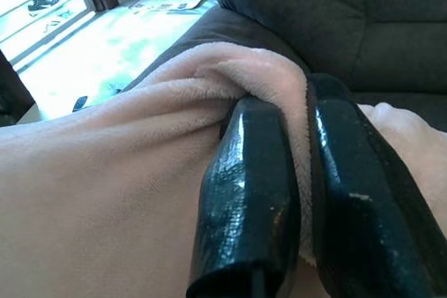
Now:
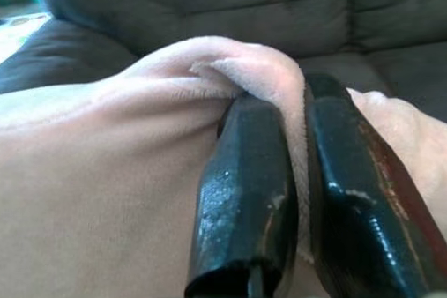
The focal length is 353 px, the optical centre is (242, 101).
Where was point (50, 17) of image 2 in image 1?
[215, 2]
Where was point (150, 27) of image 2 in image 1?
[328, 32]
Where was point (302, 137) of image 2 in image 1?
moved
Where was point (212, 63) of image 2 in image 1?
moved
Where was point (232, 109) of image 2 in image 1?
moved
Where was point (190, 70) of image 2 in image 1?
moved
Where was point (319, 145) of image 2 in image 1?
on the gripper
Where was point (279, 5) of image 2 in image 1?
out of view
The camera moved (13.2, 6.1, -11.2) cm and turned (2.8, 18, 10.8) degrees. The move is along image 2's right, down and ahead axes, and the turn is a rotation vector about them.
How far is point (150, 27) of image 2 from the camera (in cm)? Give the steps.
Same point in image 1: (328, 32)
Lens distortion: small
With the camera's turn undone = (328, 32) rotated by (-2.8, -18, -10.8) degrees = (203, 47)
Disparity in x = 203 - 150 = 53 px
Pixels from centre = 203 - 242 = -39 px
Depth = (focal length * move right - pixels from centre * move ahead) / disparity = (353 * 13.2 - (-39) * (-11.2)) / 53 = (4659.6 - 436.8) / 53 = 4222.8 / 53 = 79.7 cm
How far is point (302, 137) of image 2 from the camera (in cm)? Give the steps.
Same point in image 1: it moved, so can't triangulate
Depth ≈ 6.8 cm
